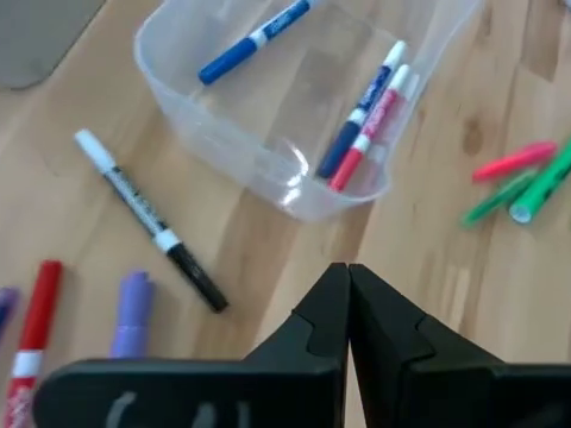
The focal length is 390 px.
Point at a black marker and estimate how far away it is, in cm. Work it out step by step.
Pixel: (168, 243)
Edges: (78, 132), (223, 309)
Span in pixels = √((223 − 78)² + (309 − 132)²) = 229 px
Real span ≈ 13.7 cm
Distance from the camera = focal length × real span / span in pixels = 390 × 13.7 / 229 = 23.3 cm
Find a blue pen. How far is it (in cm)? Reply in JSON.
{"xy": [263, 35], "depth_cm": 27.0}
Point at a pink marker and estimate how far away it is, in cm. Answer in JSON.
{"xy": [371, 128], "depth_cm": 27.5}
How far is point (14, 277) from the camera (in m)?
0.206
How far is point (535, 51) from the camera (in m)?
0.365
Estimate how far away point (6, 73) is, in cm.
22.9
